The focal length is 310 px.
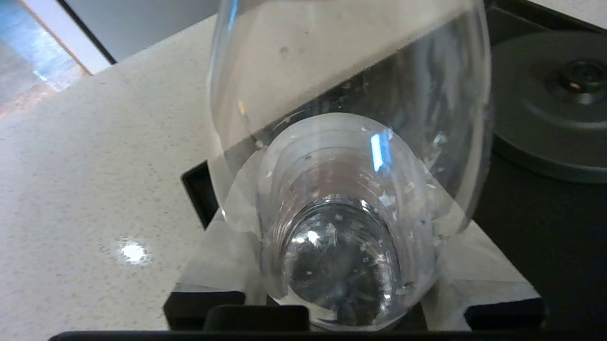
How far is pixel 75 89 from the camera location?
435 mm

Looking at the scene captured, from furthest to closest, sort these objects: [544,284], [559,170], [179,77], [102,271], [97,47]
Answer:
[97,47]
[179,77]
[102,271]
[559,170]
[544,284]

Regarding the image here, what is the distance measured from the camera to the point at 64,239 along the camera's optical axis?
287 mm

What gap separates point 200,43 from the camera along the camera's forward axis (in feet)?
1.434

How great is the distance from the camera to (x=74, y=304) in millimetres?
247

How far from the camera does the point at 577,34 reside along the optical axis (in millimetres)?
262

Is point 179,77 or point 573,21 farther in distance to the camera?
point 179,77

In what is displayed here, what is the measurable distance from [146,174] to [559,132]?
0.359 m

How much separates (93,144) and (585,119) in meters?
0.470

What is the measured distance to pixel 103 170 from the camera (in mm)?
330

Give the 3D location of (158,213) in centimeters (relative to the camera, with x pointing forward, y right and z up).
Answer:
(28.2, -13.4, -3.6)

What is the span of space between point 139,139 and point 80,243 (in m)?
0.125

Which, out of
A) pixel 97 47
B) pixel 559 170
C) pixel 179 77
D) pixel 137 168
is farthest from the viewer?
pixel 97 47

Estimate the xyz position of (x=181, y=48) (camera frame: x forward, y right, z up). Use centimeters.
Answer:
(44.2, -17.8, 18.2)

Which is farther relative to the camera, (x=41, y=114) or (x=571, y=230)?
(x=41, y=114)

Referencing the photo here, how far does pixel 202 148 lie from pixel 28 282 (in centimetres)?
19.0

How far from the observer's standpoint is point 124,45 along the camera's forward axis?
3.598 ft

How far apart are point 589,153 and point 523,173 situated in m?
0.040

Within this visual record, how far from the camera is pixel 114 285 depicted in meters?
0.250

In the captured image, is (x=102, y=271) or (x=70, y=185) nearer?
(x=102, y=271)

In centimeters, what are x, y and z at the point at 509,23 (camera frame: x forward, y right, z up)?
(30.9, 20.4, 15.1)

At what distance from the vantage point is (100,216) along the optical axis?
0.964ft

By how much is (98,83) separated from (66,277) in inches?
11.40
